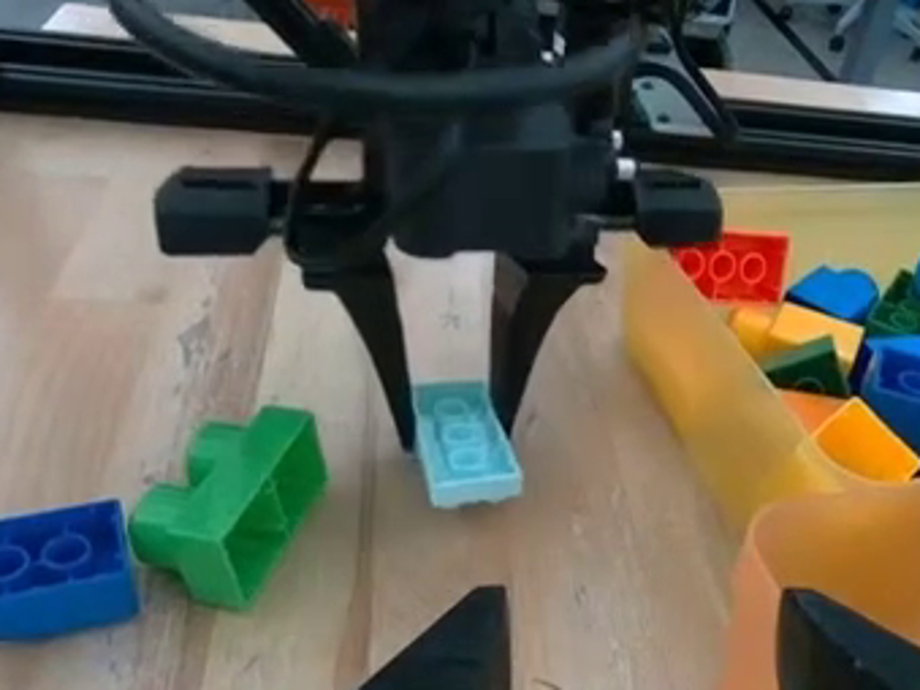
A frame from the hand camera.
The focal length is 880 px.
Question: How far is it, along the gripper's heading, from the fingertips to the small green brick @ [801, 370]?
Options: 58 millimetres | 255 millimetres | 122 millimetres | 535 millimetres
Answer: 255 millimetres

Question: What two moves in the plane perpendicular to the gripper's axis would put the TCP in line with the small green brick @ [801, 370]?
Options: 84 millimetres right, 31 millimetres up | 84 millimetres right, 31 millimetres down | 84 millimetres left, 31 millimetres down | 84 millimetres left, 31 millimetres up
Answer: 84 millimetres right, 31 millimetres down

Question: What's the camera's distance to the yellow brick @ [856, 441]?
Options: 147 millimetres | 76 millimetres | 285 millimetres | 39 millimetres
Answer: 285 millimetres

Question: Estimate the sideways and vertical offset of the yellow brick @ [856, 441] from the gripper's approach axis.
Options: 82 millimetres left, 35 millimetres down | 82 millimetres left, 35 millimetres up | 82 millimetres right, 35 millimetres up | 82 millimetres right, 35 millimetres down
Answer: 82 millimetres right, 35 millimetres down

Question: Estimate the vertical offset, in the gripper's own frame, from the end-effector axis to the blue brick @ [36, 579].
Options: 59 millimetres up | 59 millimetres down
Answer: 59 millimetres down

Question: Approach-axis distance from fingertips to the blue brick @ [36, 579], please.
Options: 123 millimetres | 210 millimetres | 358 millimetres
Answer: 123 millimetres

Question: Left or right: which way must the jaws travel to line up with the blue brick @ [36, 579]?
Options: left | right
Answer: left

